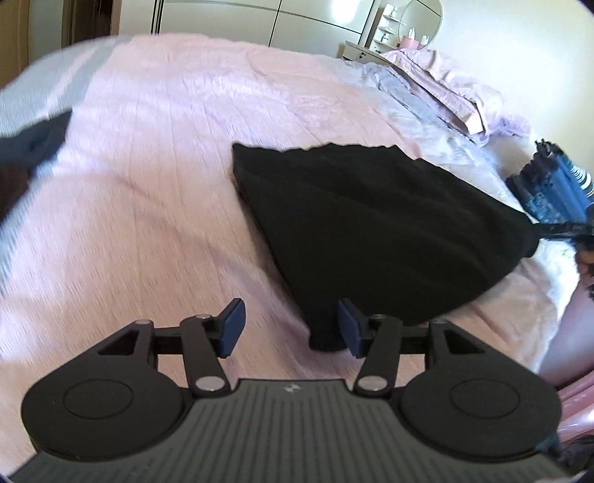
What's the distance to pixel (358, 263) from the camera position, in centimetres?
Roughly 23.5 cm.
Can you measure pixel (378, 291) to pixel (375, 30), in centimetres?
Roughly 241.8 cm.
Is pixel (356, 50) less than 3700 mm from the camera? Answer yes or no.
Yes.
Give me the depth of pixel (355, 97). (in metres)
Roughly 0.771 m.
